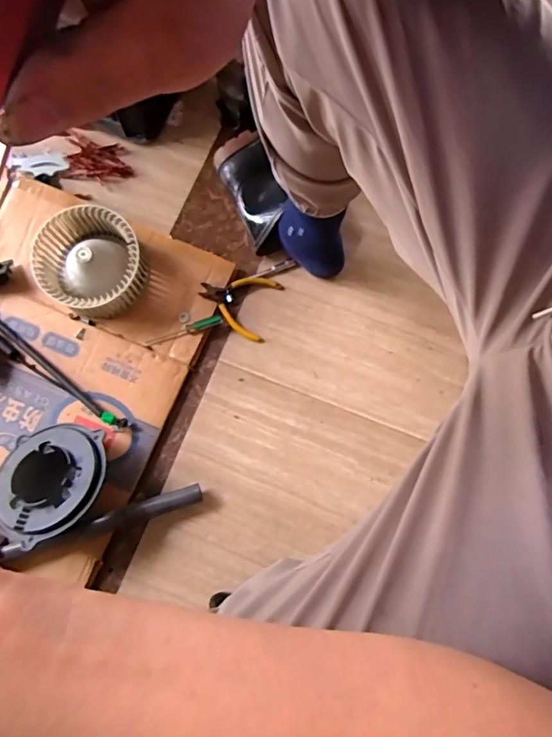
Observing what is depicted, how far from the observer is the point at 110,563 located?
66.3cm

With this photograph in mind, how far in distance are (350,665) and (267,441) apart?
21.39 inches

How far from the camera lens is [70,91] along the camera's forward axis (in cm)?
14.8

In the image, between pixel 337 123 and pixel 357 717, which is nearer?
pixel 357 717

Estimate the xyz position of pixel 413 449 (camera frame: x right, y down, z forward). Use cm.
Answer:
(19.7, 11.6, 69.1)

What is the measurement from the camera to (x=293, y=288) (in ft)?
2.47

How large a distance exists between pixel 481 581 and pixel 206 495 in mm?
488

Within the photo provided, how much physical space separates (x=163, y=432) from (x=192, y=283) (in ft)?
0.74

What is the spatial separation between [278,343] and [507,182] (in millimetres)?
428

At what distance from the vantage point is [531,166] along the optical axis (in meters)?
0.34

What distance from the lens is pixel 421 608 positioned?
0.23 meters

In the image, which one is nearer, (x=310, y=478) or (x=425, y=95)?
(x=425, y=95)

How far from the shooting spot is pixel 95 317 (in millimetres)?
712

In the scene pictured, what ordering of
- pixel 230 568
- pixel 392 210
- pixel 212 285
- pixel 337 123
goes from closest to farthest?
pixel 337 123, pixel 392 210, pixel 230 568, pixel 212 285

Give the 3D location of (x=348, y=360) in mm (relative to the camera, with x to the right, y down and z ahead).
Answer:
(108, -12, 727)

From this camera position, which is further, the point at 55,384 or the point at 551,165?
the point at 55,384

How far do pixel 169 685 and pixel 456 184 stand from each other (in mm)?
349

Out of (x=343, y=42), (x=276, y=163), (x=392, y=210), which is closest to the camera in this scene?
(x=343, y=42)

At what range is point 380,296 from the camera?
2.458ft

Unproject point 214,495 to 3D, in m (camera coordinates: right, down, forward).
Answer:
(-0.087, 0.181, 0.682)

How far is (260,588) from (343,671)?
0.14 metres

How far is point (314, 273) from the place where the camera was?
73.5 cm

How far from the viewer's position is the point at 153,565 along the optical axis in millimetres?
662
